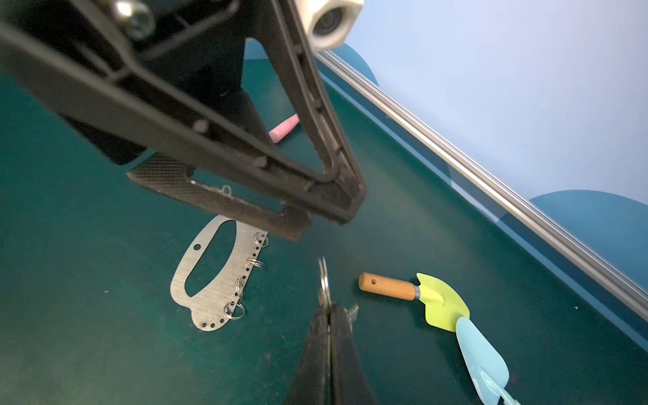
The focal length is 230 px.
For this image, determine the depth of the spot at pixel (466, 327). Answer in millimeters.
317

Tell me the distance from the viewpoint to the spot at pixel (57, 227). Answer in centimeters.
26

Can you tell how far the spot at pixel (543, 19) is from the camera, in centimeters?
37

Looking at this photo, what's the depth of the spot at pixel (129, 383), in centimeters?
20

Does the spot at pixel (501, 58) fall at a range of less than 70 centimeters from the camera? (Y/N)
Y.

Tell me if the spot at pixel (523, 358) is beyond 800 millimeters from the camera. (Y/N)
N.

